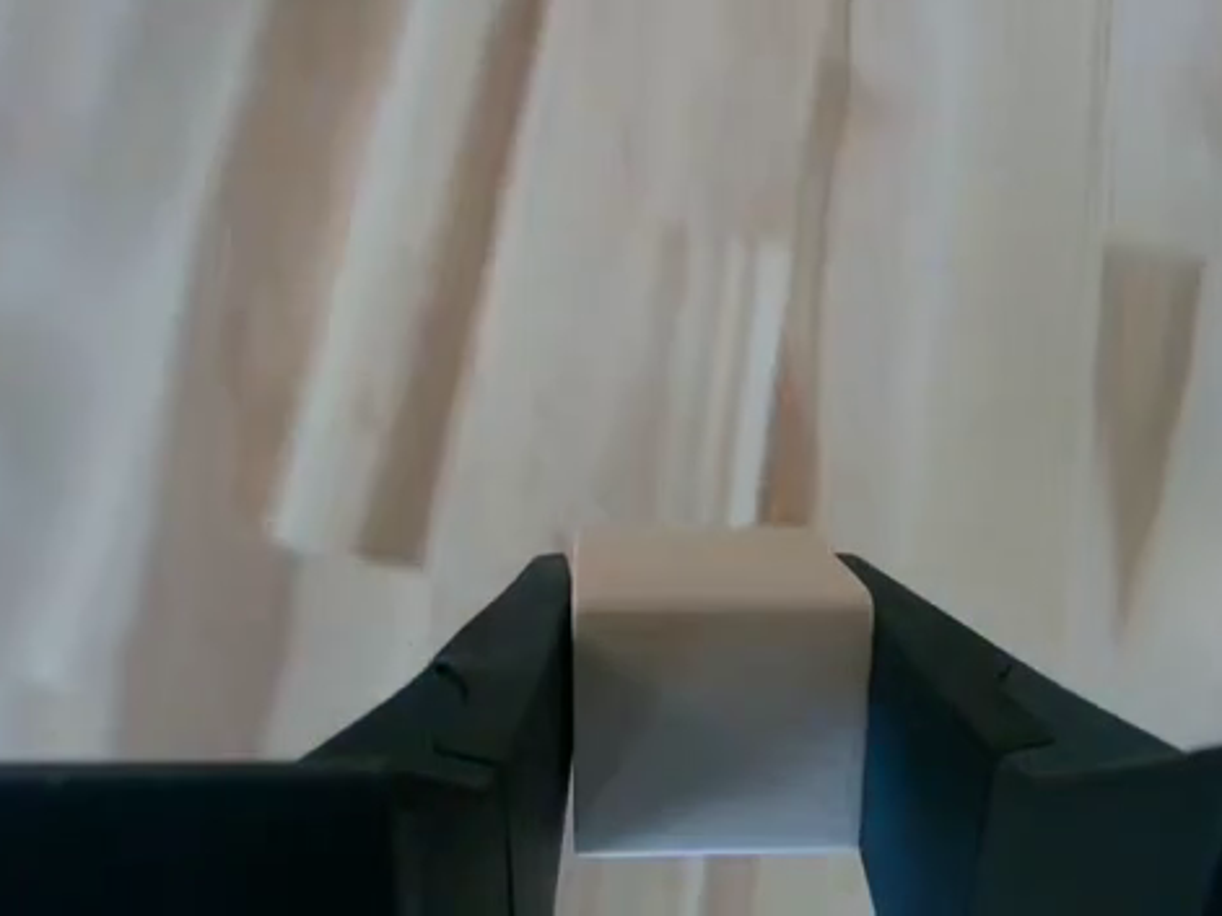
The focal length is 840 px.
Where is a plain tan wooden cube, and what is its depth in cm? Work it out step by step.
Position in the image: (719, 616)
Edge pixels: (574, 692), (865, 692)
Size in pixels = 865 - 574 = 291 px
Real size ≈ 3.0 cm
Depth = focal length × real size / size in pixels = 840 × 3.0 / 291 = 8.7 cm
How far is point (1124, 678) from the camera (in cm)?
23.0
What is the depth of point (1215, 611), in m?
0.235
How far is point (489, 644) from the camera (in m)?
0.079
